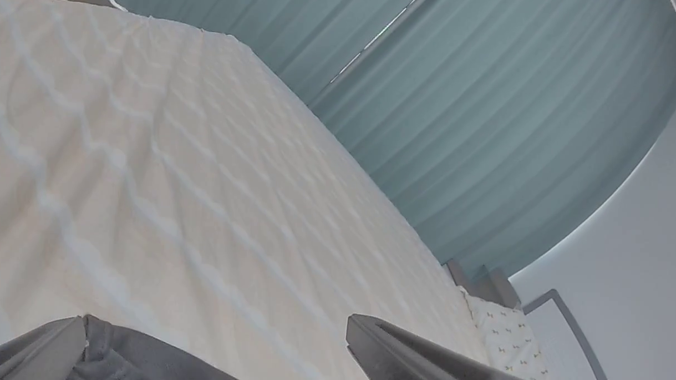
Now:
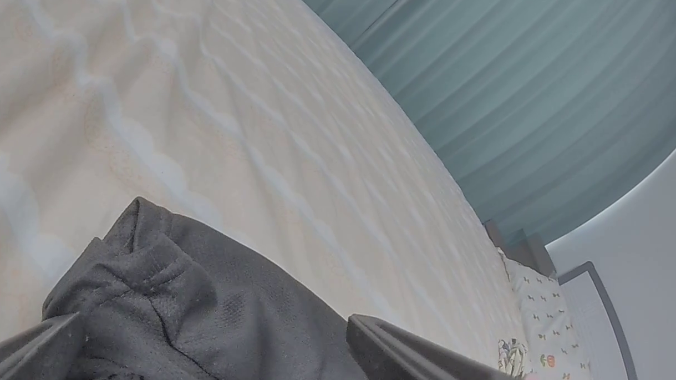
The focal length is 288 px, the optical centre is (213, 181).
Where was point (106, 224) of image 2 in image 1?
hidden
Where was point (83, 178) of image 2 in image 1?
[45, 298]
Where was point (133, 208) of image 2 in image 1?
[84, 321]
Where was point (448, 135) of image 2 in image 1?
[406, 182]
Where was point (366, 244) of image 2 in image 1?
[299, 322]
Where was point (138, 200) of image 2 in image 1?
[87, 316]
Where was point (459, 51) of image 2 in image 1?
[412, 104]
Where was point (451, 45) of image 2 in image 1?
[404, 99]
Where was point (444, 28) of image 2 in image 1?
[398, 83]
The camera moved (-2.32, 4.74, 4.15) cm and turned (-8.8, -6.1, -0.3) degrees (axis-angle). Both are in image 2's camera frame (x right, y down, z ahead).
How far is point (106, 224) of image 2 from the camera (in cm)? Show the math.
Same point in image 1: hidden, so can't triangulate
Depth ≈ 12.8 cm
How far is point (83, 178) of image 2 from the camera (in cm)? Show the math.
Same point in image 1: (45, 298)
Lens distortion: too large to triangulate
Depth ≈ 13.3 cm
